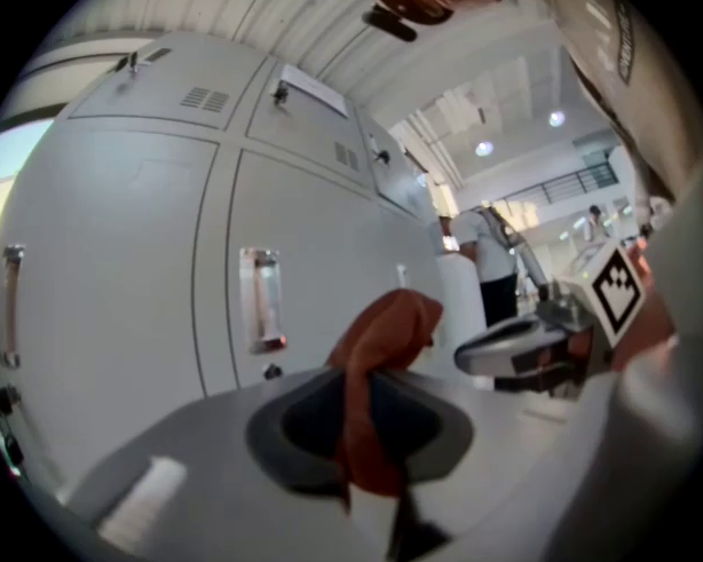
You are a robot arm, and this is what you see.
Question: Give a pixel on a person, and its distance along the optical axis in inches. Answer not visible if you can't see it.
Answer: (490, 262), 41.0 inches

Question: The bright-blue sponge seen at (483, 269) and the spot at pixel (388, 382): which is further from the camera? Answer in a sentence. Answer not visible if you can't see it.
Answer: not visible

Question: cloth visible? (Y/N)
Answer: Y.

